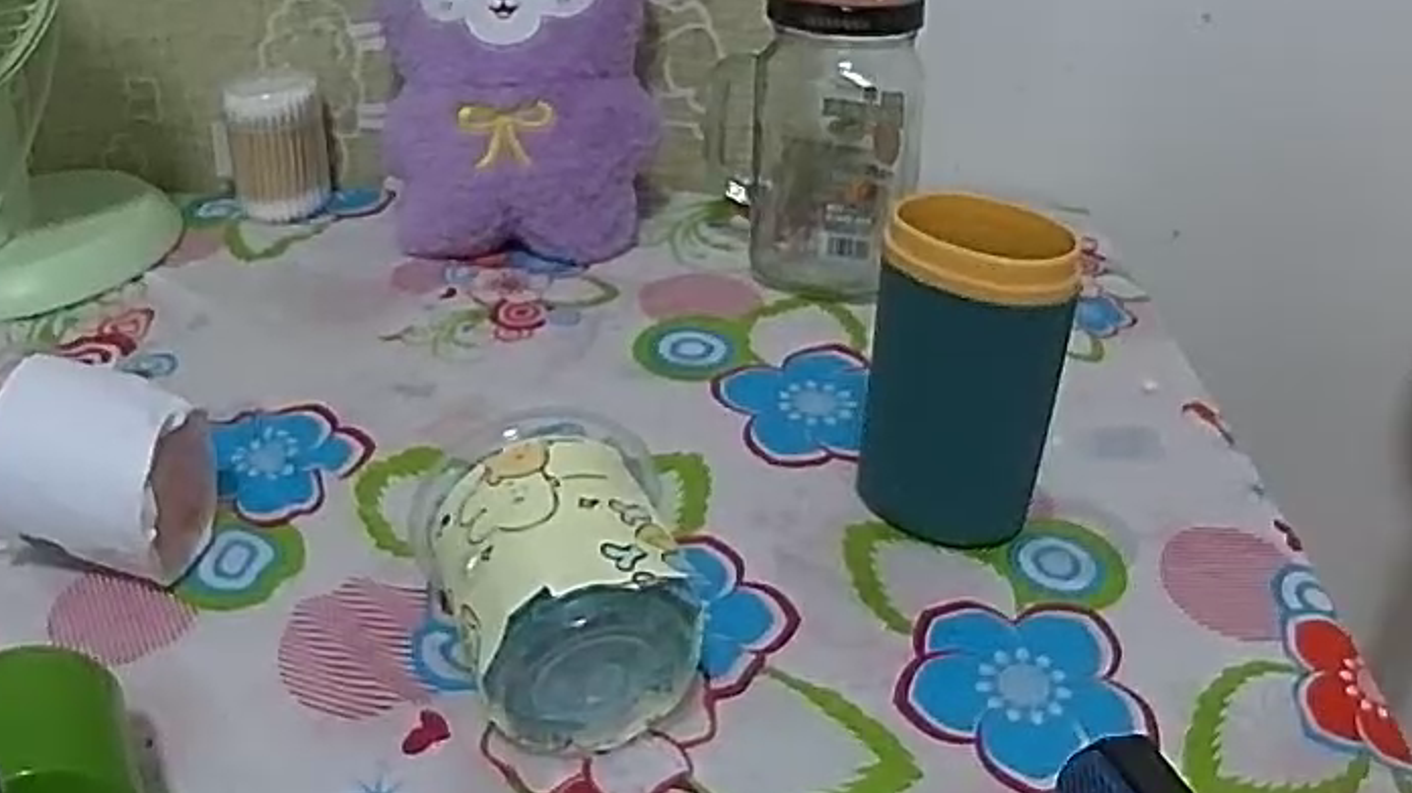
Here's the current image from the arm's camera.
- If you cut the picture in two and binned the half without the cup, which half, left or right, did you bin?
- Left
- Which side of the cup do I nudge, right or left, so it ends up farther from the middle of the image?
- Left
